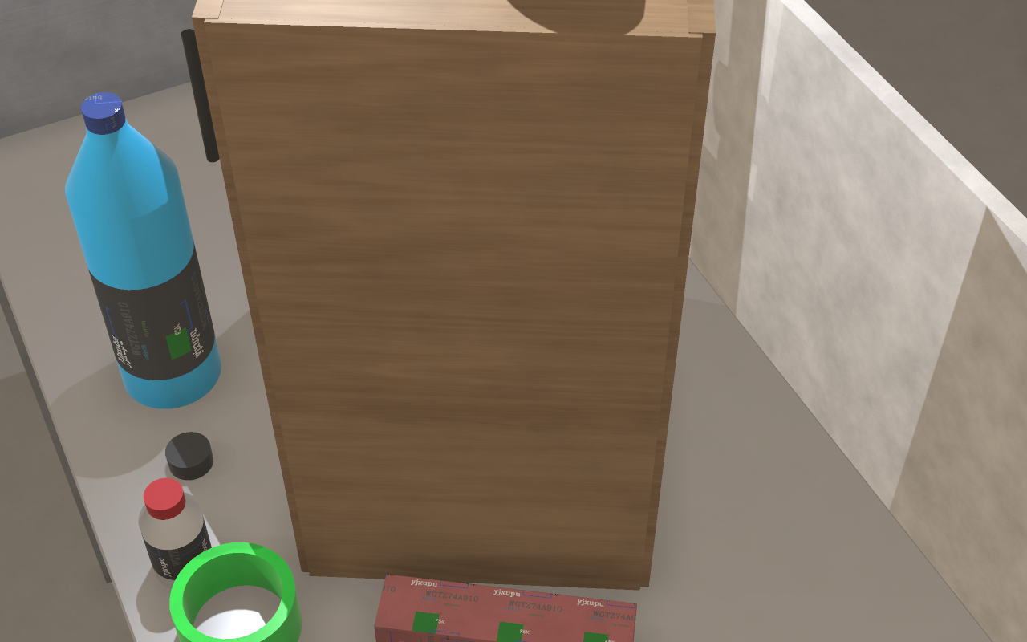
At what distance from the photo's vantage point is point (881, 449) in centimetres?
155.8

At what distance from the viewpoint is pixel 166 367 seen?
1.300 meters

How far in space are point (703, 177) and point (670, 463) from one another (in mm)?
514

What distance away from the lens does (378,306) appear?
977mm

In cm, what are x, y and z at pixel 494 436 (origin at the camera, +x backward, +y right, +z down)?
(-107.4, -1.3, 8.1)

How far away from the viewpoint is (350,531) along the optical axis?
1175 mm

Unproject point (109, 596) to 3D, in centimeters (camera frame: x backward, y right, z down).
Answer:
(-216.4, -57.6, 39.3)

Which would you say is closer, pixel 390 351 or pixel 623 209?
pixel 623 209

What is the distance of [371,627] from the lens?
119.5 centimetres

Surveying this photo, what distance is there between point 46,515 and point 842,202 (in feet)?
4.419

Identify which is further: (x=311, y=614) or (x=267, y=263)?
(x=311, y=614)

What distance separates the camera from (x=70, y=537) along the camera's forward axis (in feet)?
7.318

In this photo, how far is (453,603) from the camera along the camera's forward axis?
1166mm

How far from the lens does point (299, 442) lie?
1092 millimetres

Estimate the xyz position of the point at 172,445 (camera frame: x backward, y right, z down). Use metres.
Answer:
(-1.291, -0.290, 0.106)

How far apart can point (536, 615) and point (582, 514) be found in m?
0.088

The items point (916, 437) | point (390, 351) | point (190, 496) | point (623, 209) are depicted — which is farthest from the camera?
point (916, 437)

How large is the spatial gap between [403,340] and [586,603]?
0.958 feet

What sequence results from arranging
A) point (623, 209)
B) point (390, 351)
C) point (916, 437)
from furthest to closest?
1. point (916, 437)
2. point (390, 351)
3. point (623, 209)

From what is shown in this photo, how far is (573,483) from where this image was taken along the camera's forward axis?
111.2cm

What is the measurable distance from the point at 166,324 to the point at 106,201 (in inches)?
5.55

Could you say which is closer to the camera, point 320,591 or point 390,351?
point 390,351

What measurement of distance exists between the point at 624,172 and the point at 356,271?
0.615 feet
